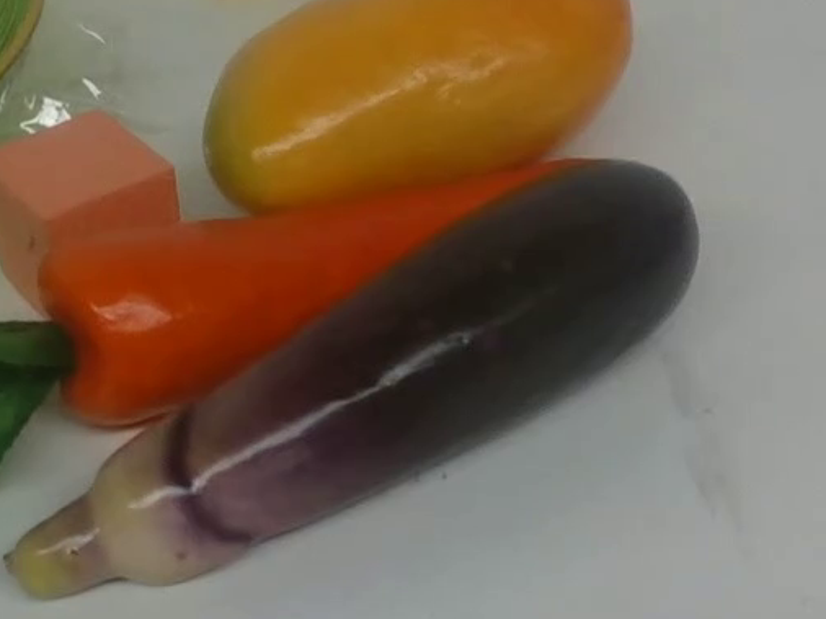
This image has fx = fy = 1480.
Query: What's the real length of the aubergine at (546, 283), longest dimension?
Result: 15.5 cm.
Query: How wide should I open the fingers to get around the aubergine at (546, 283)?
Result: 3.6 cm.
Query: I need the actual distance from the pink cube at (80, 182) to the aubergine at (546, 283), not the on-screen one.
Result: 11.2 cm.
